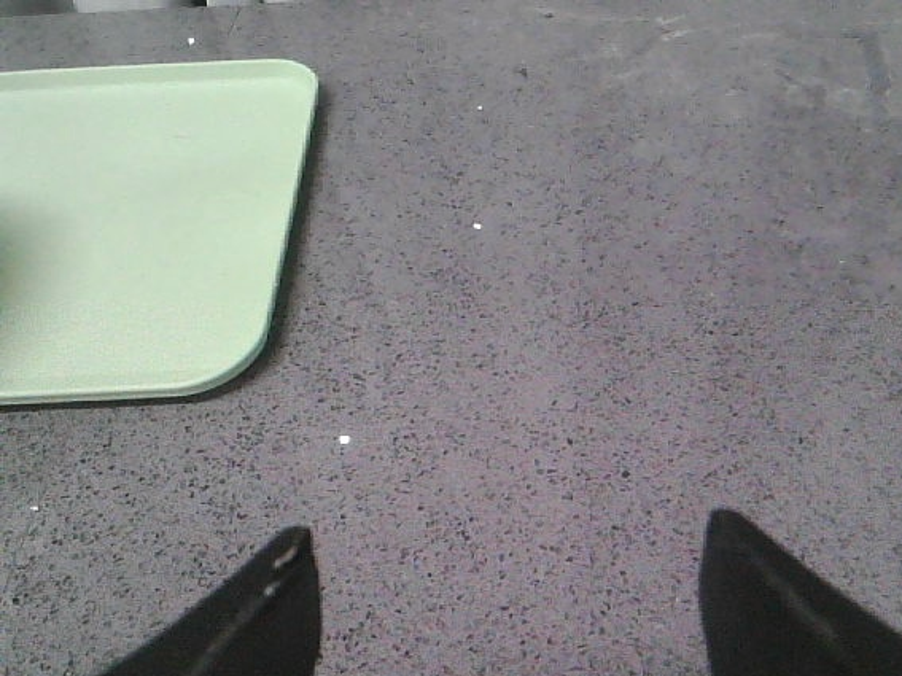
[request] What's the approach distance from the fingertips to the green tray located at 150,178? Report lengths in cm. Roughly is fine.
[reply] 35 cm.
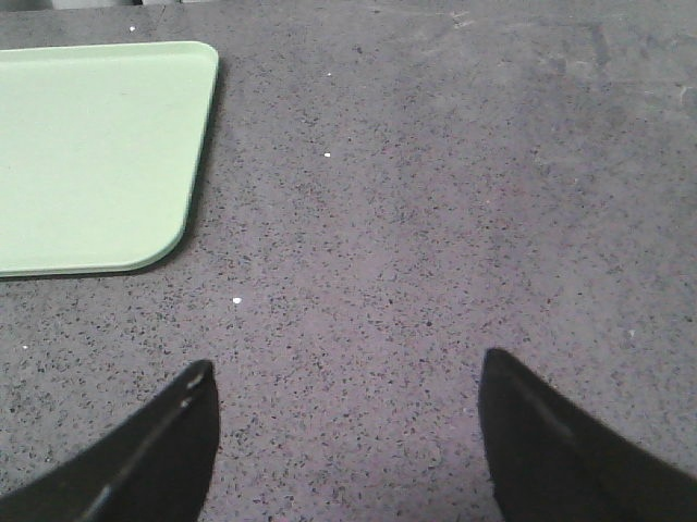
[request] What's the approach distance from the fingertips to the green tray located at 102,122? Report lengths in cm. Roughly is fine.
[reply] 35 cm.
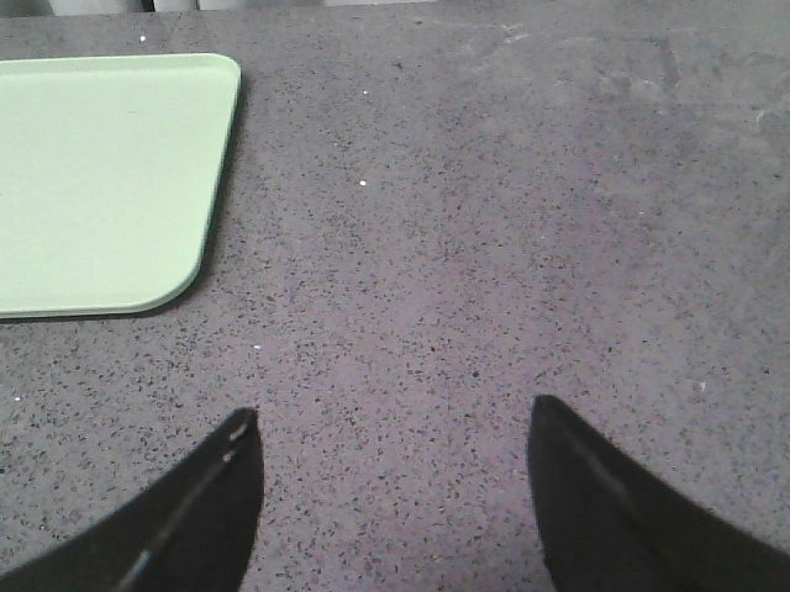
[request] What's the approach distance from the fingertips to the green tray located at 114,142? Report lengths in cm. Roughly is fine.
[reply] 35 cm.
